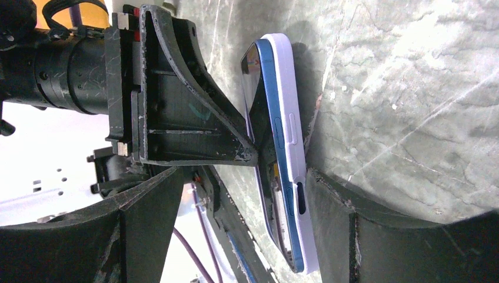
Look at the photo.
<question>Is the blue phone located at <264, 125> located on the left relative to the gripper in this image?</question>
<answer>no</answer>
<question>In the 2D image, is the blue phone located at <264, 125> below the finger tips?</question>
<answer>No.</answer>
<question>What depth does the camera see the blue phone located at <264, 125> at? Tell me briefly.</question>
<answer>Its depth is about 16.7 cm.</answer>
